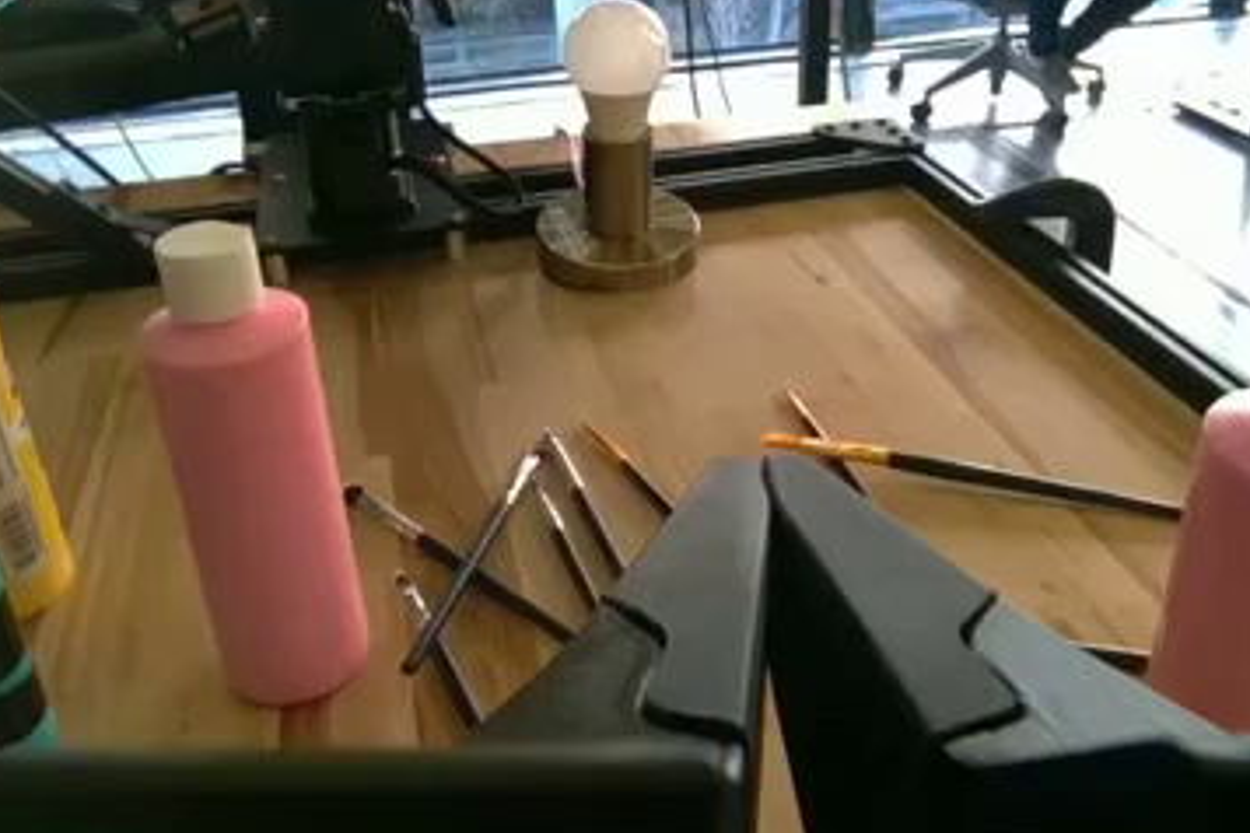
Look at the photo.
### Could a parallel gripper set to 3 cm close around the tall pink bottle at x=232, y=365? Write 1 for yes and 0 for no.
0

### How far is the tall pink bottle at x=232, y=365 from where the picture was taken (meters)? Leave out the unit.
0.320

